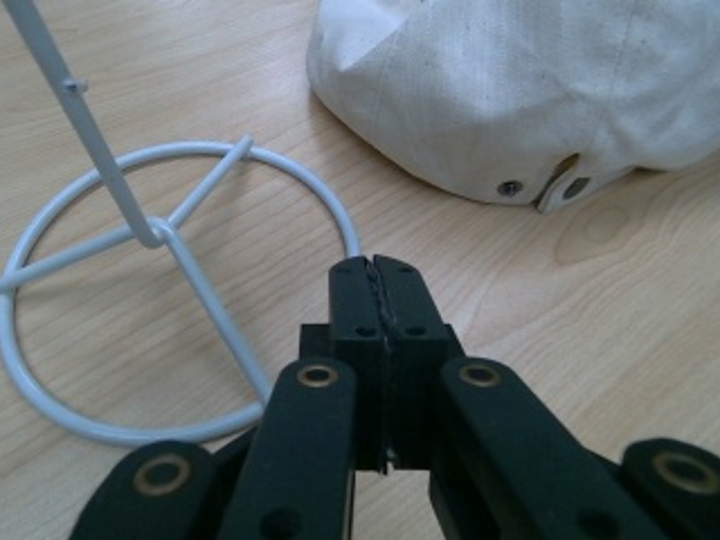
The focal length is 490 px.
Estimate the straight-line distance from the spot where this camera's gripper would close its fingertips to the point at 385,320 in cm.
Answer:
2.6

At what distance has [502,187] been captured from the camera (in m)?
0.204

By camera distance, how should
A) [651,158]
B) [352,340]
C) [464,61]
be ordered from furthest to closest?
[651,158] → [464,61] → [352,340]

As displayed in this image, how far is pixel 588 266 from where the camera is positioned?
0.199 meters

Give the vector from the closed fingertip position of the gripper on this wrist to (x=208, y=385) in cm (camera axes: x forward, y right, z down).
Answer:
(5.1, -5.2, 3.7)

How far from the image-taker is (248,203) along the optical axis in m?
0.208

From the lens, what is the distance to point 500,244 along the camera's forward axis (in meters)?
0.203

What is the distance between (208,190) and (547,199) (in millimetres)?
138

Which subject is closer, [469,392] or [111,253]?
[469,392]

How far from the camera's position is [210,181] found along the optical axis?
0.629 feet

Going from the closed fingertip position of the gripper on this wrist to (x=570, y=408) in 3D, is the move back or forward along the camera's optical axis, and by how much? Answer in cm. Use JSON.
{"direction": "forward", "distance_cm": 5.5}

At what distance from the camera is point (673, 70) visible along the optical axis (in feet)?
0.558

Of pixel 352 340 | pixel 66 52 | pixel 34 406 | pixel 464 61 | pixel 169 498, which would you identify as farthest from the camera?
pixel 66 52

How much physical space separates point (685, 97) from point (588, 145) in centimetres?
3.8

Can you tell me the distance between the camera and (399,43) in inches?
7.04

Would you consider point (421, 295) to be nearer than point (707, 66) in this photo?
Yes

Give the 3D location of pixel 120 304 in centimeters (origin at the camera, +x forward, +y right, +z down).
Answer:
(17.7, -9.0, 1.3)

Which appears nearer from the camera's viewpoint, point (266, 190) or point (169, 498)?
point (169, 498)

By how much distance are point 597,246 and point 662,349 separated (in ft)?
0.152

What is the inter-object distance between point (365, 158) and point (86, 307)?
134 millimetres

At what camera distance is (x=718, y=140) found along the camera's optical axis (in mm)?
200

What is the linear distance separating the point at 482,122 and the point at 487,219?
4.7 cm

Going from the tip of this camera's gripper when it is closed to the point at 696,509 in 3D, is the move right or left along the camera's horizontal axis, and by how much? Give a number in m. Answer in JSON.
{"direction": "right", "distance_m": 0.034}

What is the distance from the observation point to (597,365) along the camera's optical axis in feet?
0.578

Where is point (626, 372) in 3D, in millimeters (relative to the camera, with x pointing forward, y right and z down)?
(176, 91, 35)

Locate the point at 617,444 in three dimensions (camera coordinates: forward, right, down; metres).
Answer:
(0.161, 0.081, 0.055)

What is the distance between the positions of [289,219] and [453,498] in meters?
0.149
